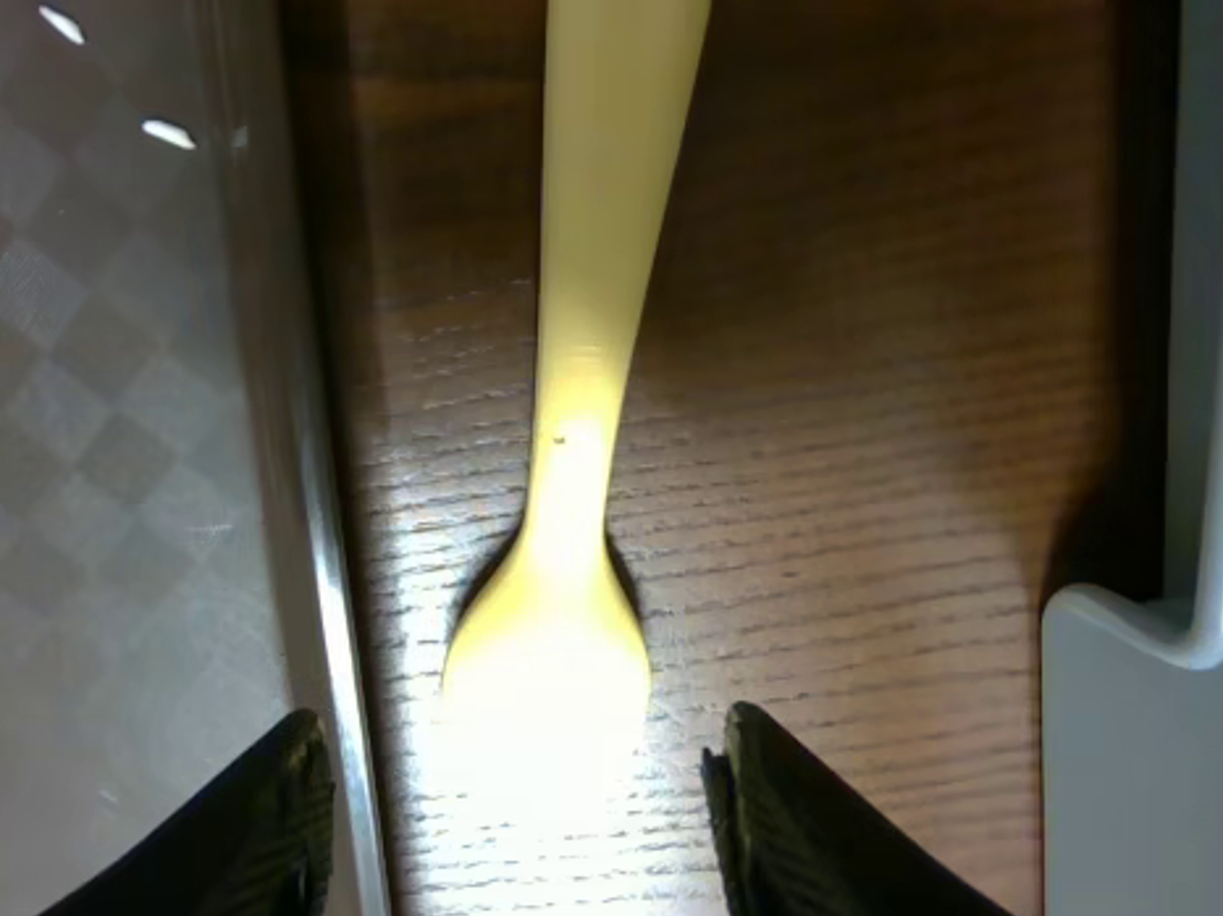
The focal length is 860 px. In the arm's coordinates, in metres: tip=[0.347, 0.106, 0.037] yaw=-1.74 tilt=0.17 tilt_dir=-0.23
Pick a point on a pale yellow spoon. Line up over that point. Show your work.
Pale yellow spoon: at (549, 670)
Where the gripper would land: (507, 609)
Error right in the picture ~ 0.007 m
Error up in the picture ~ -0.011 m
Picture right, in the arm's axes = (cos(yaw), sin(yaw)) = (cos(-1.74), sin(-1.74)) = (-0.168, -0.986)
Picture up, in the arm's axes = (-sin(yaw), cos(yaw)) = (0.986, -0.168)
Move = error right * picture right + error up * picture up = 0.007 * (-0.168, -0.986) + (-0.011) * (0.986, -0.168) = (-0.012, -0.005) m
New position = tip + move = (0.347, 0.106) + (-0.012, -0.005) = (0.335, 0.101) m
Length of the move = sqrt((-0.012)**2 + (-0.005)**2) = 0.013 m
Lined up already (within 0.02 m)? 0.013 < 0.02, so yes
